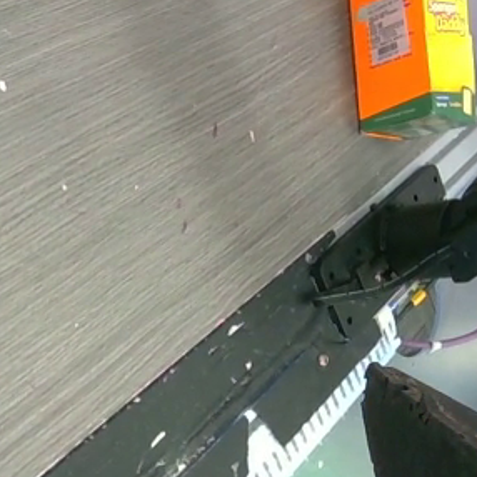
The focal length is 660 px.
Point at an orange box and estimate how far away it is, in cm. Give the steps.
Position in the image: (412, 45)
Endpoints: (354, 44), (468, 34)
Span in the image = sqrt((468 - 354)^2 + (44 - 34)^2) = 114 px
Physical span: about 9.0 cm
Depth = focal length * physical span / span in the image = 660 * 9.0 / 114 = 52.1 cm
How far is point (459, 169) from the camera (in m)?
0.65
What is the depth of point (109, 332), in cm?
38.3
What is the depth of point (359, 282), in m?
0.52
